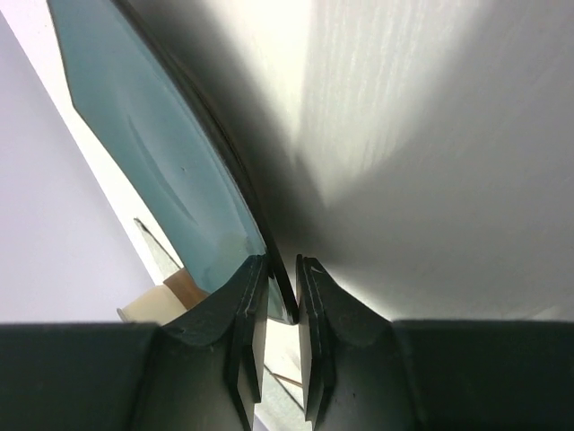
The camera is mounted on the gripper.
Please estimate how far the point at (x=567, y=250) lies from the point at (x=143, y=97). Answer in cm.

14.8

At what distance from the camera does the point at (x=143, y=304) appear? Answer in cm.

30.7

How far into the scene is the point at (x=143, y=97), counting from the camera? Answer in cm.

14.5

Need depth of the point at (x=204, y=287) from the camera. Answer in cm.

26.1

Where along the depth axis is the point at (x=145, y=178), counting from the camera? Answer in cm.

21.1

